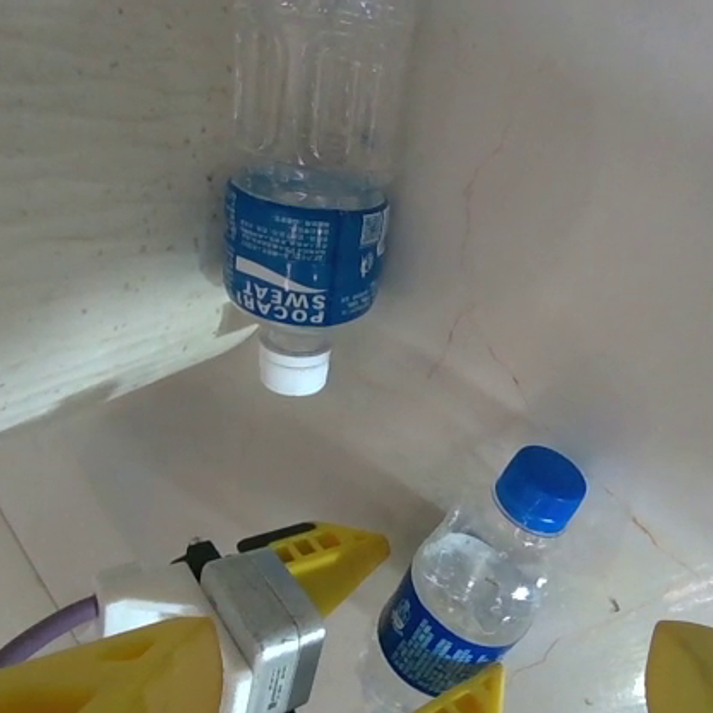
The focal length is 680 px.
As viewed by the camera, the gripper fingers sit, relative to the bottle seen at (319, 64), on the right.
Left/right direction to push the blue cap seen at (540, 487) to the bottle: left.
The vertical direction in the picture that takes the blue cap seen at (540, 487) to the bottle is up.
